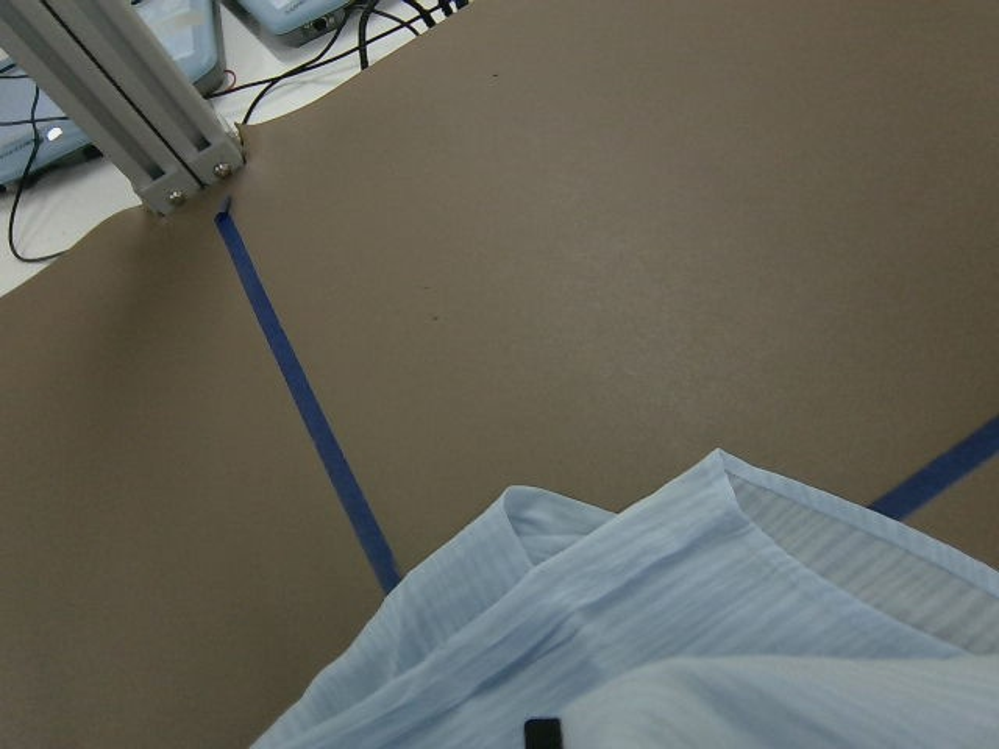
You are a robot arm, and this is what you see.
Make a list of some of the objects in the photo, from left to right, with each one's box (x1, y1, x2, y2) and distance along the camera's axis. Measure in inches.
1. blue tape strip: [215, 198, 400, 593]; 12.2 in
2. light blue striped cloth: [254, 451, 999, 749]; 10.2 in
3. blue tape strip: [869, 417, 999, 520]; 9.9 in

